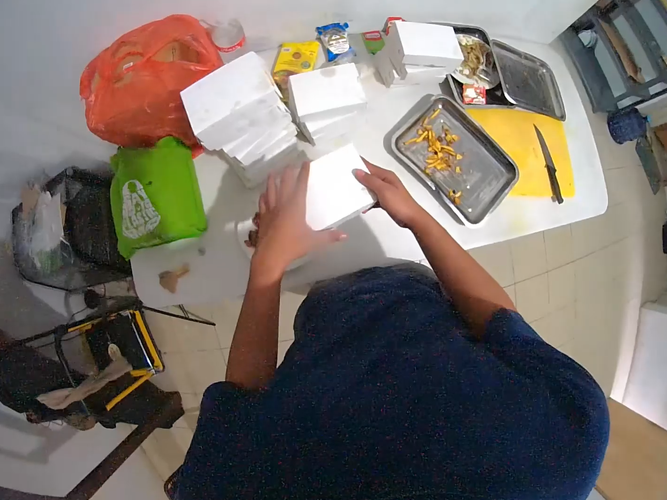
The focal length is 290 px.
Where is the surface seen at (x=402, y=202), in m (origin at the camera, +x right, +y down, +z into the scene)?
(0.120, -0.082, 0.489)

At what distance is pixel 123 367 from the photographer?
3.405 ft

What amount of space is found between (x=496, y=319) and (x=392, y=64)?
0.69 m

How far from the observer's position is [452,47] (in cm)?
54.1

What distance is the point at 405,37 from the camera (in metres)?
0.55

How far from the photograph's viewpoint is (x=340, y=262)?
748 mm

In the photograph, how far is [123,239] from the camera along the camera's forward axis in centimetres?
64.0

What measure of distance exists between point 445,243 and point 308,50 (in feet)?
2.29

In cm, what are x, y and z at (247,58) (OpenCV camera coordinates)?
(-16.0, -36.0, 43.6)

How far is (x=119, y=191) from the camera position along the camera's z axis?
618 millimetres

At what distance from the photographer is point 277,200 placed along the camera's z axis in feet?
1.59

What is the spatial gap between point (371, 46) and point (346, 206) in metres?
0.62

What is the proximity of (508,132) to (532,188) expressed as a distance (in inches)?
7.94

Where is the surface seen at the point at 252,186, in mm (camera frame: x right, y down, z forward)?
(-223, -175, 759)

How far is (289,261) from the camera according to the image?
0.46m

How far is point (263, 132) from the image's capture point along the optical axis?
0.59 metres

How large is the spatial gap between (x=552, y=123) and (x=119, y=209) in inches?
57.09
